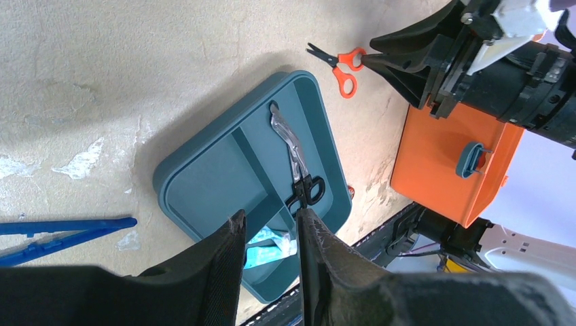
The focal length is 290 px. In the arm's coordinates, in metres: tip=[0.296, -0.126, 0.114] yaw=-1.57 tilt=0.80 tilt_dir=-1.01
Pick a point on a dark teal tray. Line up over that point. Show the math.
Dark teal tray: at (225, 174)
Spot straight below the gripper: (188, 153)
Offset right in the picture ≈ 0.028 m
Offset up in the picture ≈ -0.028 m
Picture right, in the arm's axes = (cos(yaw), sin(yaw)) = (cos(-1.57), sin(-1.57)) = (0.001, -1.000)
Picture up, in the arm's axes = (-sin(yaw), cos(yaw)) = (1.000, 0.001)
Move = offset right × picture right + offset up × picture up = 0.028 × (0.001, -1.000) + (-0.028) × (1.000, 0.001) = (-0.028, -0.028) m
Goal = tip + move = (0.296, -0.126) + (-0.028, -0.028) = (0.268, -0.154) m
Length of the move = √((-0.028)² + (-0.028)²) = 0.040 m
Lined up before the move (within 0.02 m)? 0.040 ≥ 0.02, so no
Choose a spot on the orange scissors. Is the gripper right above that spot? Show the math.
Orange scissors: at (344, 59)
Spot straight below the gripper: (188, 153)
Offset right in the picture ≈ 0.174 m
Offset up in the picture ≈ 0.058 m
Picture right, in the arm's axes = (cos(yaw), sin(yaw)) = (cos(-1.57), sin(-1.57)) = (0.001, -1.000)
Picture up, in the arm's axes = (-sin(yaw), cos(yaw)) = (1.000, 0.001)
Move = offset right × picture right + offset up × picture up = 0.174 × (0.001, -1.000) + 0.058 × (1.000, 0.001) = (0.058, -0.174) m
Goal = tip + move = (0.296, -0.126) + (0.058, -0.174) = (0.354, -0.300) m
Length of the move = √(0.058² + (-0.174)²) = 0.183 m
Lined up (within 0.02 m)? 0.183 ≥ 0.02, so no
